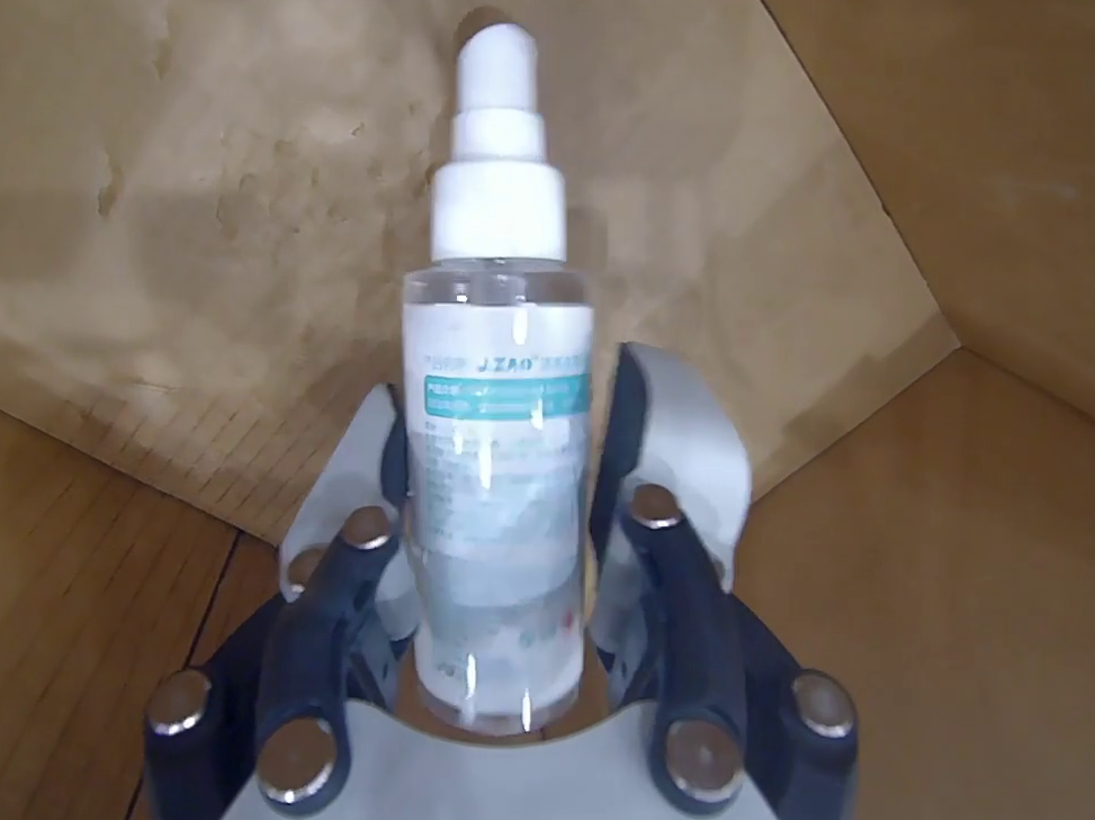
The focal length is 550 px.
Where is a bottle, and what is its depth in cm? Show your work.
Location: (500, 316)
Edges: (497, 25), (497, 735)
Apparent size = 735 - 25 = 710 px
Actual size ≈ 14.2 cm
Distance from the camera = focal length × actual size / apparent size = 550 × 14.2 / 710 = 11.0 cm
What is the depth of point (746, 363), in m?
0.180
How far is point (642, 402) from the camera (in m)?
0.104
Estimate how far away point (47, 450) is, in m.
0.155
